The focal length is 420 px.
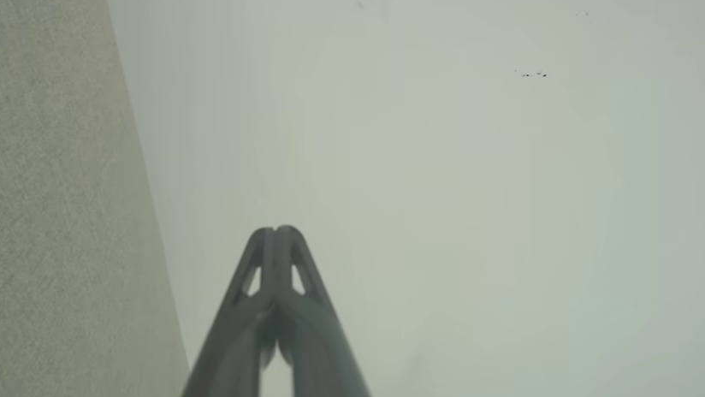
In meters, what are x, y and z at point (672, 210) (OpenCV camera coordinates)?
(0.423, 0.017, 0.603)

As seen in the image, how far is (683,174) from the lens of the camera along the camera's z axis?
1.888 feet

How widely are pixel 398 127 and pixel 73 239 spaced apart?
39.5cm

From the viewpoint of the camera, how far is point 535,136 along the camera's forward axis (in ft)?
1.753

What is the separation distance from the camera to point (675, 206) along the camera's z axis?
60.1 centimetres

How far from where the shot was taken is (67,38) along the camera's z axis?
225 mm

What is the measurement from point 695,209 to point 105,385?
2.365ft

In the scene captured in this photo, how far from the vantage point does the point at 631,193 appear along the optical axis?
1.921 ft

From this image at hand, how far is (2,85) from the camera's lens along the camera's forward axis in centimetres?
17.1

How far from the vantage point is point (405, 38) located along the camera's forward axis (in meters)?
0.491

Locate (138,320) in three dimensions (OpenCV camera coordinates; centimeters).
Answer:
(-17.7, 10.1, 32.3)

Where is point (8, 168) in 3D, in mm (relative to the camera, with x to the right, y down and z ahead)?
(-161, -15, 174)

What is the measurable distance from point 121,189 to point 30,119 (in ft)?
0.363

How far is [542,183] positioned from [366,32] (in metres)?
0.295

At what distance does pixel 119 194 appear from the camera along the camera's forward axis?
29.2 centimetres

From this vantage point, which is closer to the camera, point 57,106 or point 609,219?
point 57,106

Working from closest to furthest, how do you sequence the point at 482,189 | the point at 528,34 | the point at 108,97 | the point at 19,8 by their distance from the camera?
the point at 19,8 < the point at 108,97 < the point at 528,34 < the point at 482,189

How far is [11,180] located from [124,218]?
127 mm

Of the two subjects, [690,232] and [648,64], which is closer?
[648,64]

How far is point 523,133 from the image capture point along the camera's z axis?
0.531m

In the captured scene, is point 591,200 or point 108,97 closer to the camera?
point 108,97

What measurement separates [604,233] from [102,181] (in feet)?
2.048

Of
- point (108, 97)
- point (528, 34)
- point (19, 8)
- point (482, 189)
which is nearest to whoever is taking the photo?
point (19, 8)
